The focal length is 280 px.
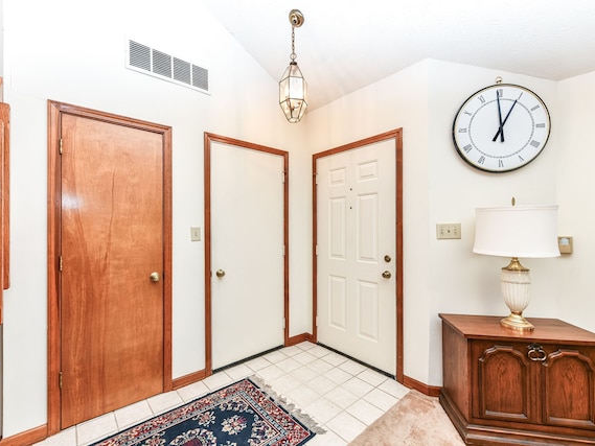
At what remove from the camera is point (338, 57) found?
2.30m

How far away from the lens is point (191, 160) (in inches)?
84.4

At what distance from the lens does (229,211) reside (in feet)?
7.80

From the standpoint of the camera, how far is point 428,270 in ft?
6.83

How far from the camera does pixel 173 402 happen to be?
1.91 m

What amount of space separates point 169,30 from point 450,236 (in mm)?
2508

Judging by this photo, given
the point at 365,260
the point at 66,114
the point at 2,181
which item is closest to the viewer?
the point at 2,181

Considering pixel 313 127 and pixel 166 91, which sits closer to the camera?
pixel 166 91

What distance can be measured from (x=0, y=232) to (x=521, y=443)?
9.23 ft

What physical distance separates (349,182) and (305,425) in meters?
1.87

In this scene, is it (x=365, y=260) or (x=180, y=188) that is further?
(x=365, y=260)

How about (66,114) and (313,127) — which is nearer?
(66,114)

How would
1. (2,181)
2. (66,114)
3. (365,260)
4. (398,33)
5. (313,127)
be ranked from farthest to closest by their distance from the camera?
1. (313,127)
2. (365,260)
3. (398,33)
4. (66,114)
5. (2,181)

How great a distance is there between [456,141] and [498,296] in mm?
1114

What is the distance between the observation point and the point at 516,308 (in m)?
1.76

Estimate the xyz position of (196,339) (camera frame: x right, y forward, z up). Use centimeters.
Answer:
(-79, 217, -91)

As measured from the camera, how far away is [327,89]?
104 inches

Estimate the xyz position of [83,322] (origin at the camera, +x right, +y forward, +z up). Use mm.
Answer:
(-1323, 1697, -611)

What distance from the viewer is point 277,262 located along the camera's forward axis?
2728 millimetres

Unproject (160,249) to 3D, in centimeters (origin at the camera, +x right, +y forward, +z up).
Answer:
(-98, 199, -19)

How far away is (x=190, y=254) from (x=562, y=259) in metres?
2.66

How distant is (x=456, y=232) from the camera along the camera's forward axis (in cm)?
206

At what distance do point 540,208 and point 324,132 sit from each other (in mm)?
1824
